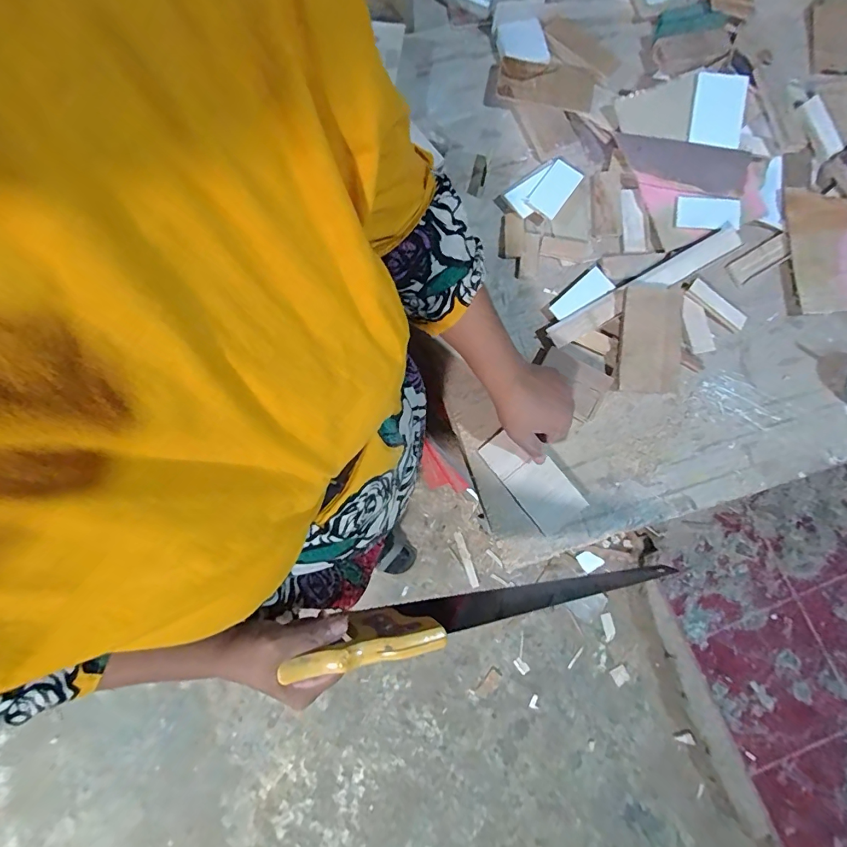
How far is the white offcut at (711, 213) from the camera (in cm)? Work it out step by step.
Edge pixels: (674, 212), (741, 214)
Real size: about 8.9 cm
Size in pixels = sqrt((741 - 674)^2 + (214 - 212)^2) = 67 px
Focal length: about 430 px
Depth = focal length * real size / size in pixels = 430 * 8.9 / 67 = 57.1 cm
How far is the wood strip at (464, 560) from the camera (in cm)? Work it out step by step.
Edge pixels: (456, 531), (475, 589)
Real size: about 17.3 cm
Size in pixels = sqrt((475 - 456)^2 + (589 - 531)^2) = 61 px
Depth = focal length * real size / size in pixels = 430 * 17.3 / 61 = 122.0 cm
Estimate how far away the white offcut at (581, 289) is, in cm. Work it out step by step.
Edge pixels: (550, 313), (606, 275)
Real size: about 9.0 cm
Size in pixels = sqrt((606 - 550)^2 + (313 - 275)^2) = 68 px
Depth = focal length * real size / size in pixels = 430 * 9.0 / 68 = 56.9 cm
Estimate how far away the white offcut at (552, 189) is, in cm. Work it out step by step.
Edge pixels: (571, 165), (537, 212)
Real size: about 7.8 cm
Size in pixels = sqrt((571 - 537)^2 + (212 - 165)^2) = 58 px
Depth = focal length * real size / size in pixels = 430 * 7.8 / 58 = 57.8 cm
